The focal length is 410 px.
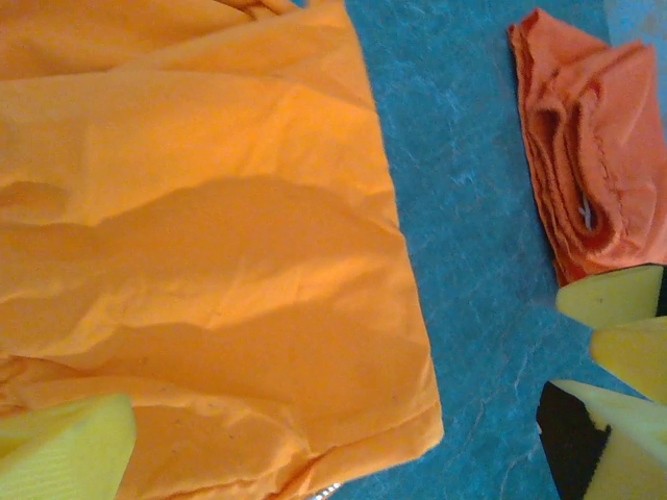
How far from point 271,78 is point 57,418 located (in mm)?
183

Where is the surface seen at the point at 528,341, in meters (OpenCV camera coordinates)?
(0.188, 0.084, 0.381)

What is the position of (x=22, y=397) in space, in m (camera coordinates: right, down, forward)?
(-0.116, 0.056, 0.154)

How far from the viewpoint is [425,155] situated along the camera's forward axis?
335mm

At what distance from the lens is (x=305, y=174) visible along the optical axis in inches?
8.99

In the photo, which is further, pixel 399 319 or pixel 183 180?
pixel 399 319

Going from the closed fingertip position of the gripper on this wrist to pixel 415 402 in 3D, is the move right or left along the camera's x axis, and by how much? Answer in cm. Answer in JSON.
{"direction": "right", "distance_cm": 5.1}

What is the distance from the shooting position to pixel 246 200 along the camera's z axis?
20.7 cm

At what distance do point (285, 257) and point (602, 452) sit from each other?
161 millimetres

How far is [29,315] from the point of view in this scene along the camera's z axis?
155 millimetres

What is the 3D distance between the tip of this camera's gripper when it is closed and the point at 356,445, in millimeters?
144

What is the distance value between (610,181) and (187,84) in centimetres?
41.1

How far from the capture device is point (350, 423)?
0.219 meters

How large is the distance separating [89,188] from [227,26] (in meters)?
0.119

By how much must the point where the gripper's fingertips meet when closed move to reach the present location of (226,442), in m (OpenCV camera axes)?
(-0.047, 0.051, 0.089)

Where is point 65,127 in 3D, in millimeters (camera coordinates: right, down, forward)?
(-108, -51, 167)

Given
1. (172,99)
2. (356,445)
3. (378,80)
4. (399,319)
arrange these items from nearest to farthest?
(172,99) < (356,445) < (399,319) < (378,80)

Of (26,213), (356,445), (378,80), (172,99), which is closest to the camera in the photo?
(26,213)

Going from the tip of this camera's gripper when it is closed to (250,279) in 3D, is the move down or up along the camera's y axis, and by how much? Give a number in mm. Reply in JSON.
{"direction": "up", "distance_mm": 21}

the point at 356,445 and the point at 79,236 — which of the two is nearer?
the point at 79,236

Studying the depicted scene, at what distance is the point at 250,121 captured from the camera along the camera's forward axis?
207 mm

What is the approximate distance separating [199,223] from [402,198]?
173 millimetres

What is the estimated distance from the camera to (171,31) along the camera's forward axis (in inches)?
8.33

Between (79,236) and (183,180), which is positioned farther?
(183,180)

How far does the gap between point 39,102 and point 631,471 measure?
0.218 meters

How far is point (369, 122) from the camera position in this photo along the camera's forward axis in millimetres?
244

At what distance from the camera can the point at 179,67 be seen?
0.199 metres
